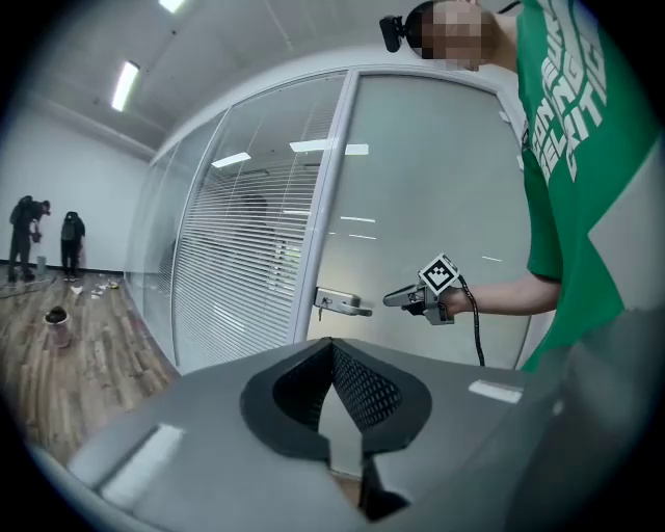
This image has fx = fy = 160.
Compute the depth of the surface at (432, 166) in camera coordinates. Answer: 0.471 metres
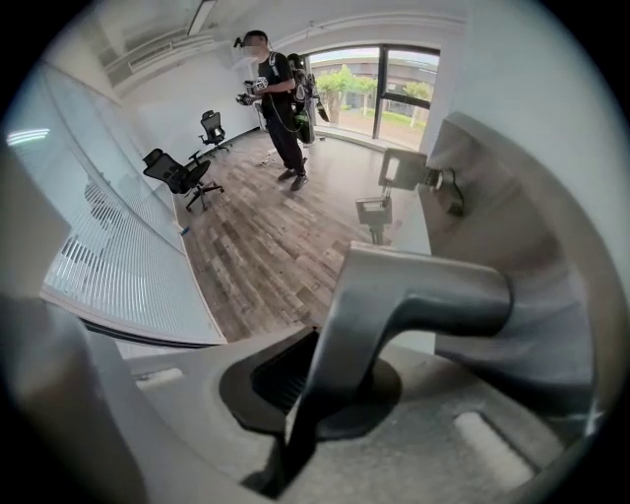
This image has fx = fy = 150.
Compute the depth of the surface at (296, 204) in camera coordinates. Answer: 1.503 metres
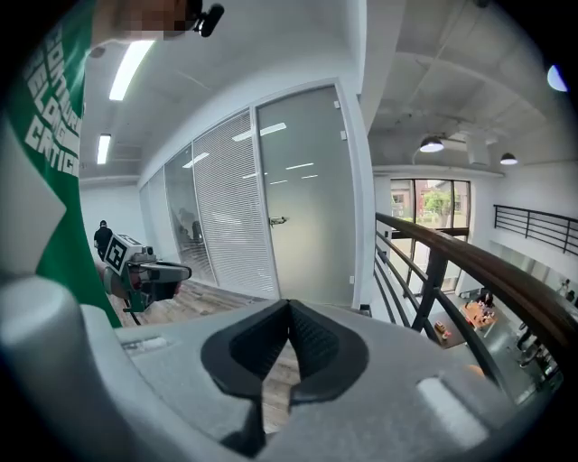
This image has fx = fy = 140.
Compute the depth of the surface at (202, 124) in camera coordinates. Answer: 1.398 metres
